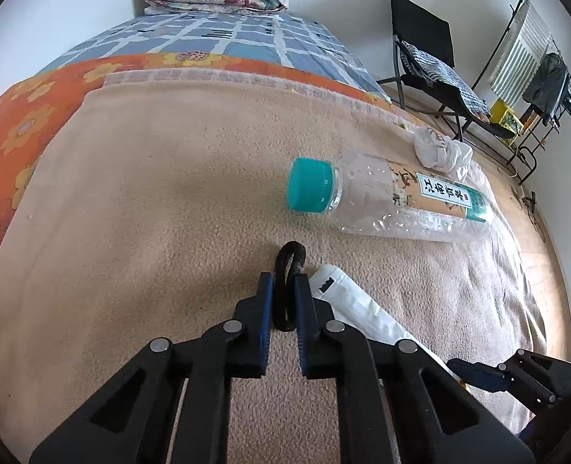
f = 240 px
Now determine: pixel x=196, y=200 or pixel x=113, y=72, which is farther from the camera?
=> pixel x=113, y=72
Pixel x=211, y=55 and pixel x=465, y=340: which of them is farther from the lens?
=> pixel x=211, y=55
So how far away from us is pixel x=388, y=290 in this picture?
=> 5.8 inches
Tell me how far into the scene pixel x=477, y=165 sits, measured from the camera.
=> 13.4 inches
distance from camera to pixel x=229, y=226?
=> 5.5 inches
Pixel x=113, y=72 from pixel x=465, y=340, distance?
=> 21.6 inches
